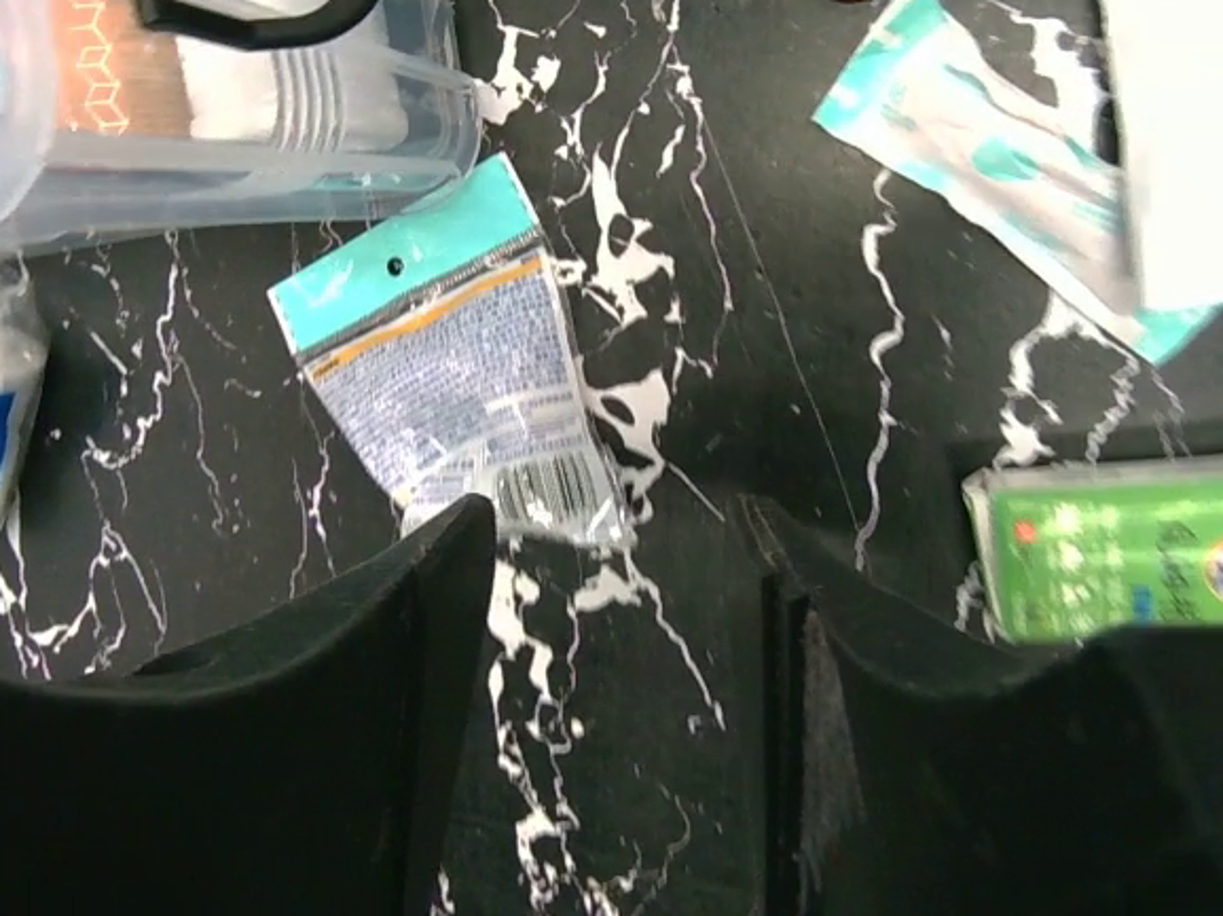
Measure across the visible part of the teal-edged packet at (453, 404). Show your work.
True size ≈ 6.4 cm
Edge pixels: (358, 452), (572, 345)
Size in the image = √((572 − 358)² + (452 − 345)²) = 239 px
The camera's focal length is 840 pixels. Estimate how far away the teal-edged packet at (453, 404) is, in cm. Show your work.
Depth = focal length × true size / size in the image = 840 × 6.4 / 239 = 22.5 cm
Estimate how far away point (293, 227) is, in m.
0.226
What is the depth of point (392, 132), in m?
0.170
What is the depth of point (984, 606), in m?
0.186
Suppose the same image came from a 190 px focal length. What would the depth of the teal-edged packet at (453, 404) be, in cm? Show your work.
Depth = focal length × true size / size in the image = 190 × 6.4 / 239 = 5.1 cm
